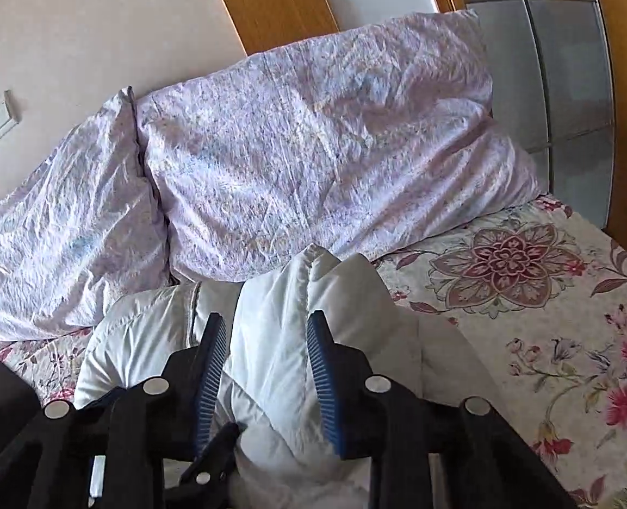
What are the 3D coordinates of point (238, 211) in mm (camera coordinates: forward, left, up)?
(439, 100, 58)

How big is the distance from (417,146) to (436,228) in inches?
4.28

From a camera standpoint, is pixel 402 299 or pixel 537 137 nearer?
pixel 402 299

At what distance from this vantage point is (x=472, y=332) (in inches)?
11.79

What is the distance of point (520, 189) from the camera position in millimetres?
413

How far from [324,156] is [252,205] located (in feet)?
0.376

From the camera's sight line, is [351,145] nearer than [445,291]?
No

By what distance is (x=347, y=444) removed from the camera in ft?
0.218

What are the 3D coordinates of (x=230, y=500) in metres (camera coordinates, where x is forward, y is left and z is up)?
(0.130, 0.036, -0.123)

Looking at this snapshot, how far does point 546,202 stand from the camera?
1.364ft

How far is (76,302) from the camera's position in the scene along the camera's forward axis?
1.558 feet

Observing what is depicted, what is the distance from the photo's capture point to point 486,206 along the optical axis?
41.7 centimetres

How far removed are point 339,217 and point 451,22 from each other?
376mm

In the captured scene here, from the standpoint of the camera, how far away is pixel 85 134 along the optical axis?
18.02 inches

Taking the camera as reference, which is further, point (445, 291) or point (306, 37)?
point (306, 37)

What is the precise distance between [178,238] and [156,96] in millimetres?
235

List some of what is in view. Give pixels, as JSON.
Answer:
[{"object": "bed", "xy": [594, 320]}, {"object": "flower-patterned bedspread", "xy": [594, 347]}, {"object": "jacket", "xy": [295, 320]}]

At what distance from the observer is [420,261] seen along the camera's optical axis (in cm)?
41.1
